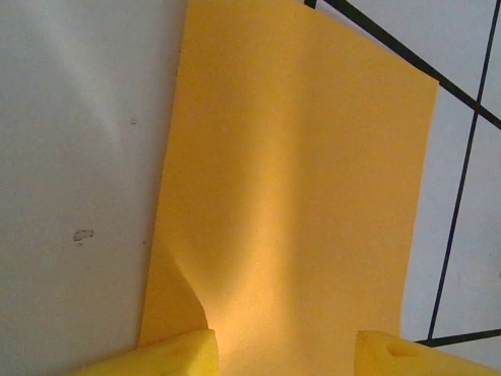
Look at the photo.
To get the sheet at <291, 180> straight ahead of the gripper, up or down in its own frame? Up.
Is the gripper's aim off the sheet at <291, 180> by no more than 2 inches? Yes.
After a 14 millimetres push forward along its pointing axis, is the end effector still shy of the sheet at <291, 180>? Yes.
